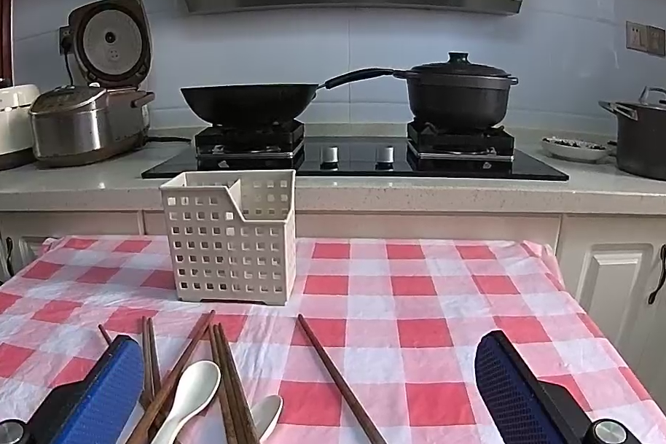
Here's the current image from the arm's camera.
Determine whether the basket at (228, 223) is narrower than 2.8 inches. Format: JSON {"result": false}
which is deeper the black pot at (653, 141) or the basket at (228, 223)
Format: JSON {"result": "black pot"}
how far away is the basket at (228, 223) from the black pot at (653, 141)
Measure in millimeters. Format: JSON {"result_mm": 862}
